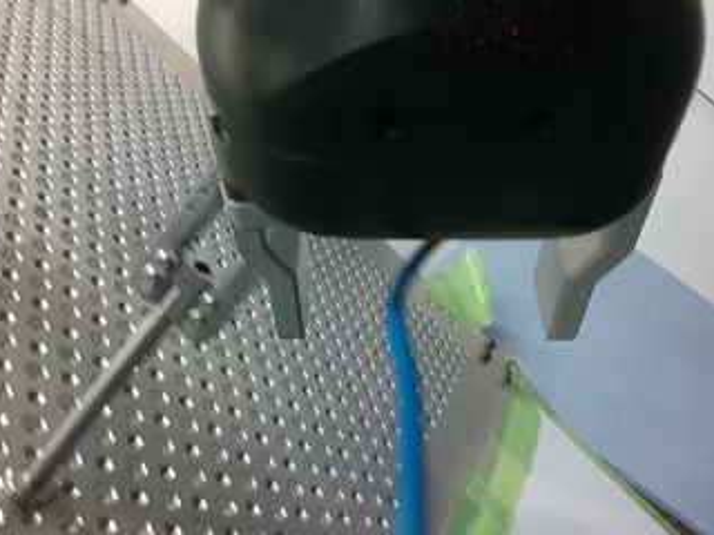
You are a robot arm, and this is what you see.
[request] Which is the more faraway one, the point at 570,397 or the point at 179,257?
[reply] the point at 570,397
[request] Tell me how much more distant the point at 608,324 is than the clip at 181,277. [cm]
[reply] 65.7 cm
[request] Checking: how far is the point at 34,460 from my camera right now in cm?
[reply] 26.3 cm
